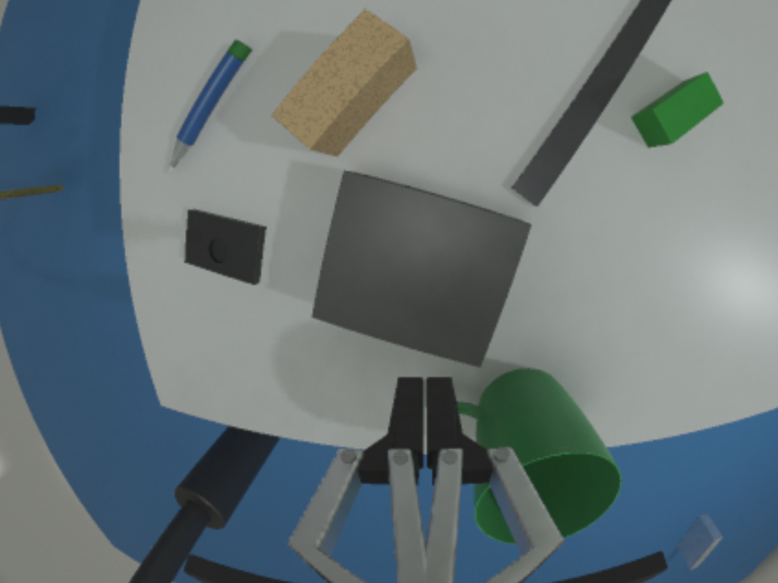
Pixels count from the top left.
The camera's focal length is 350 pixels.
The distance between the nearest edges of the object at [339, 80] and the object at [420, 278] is 2 centimetres.
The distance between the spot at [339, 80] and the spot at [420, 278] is 13 centimetres.
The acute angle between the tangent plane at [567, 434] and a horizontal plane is 88°.
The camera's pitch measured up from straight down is 19°.
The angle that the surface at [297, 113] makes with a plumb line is 90°.
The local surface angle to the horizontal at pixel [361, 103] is 89°.
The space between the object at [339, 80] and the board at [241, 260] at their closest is 8 centimetres.
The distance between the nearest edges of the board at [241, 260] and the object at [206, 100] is 4 centimetres.
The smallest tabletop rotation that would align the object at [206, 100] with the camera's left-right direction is 53°.
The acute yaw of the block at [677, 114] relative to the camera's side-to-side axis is 37°.
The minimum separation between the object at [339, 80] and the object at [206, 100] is 8 centimetres.
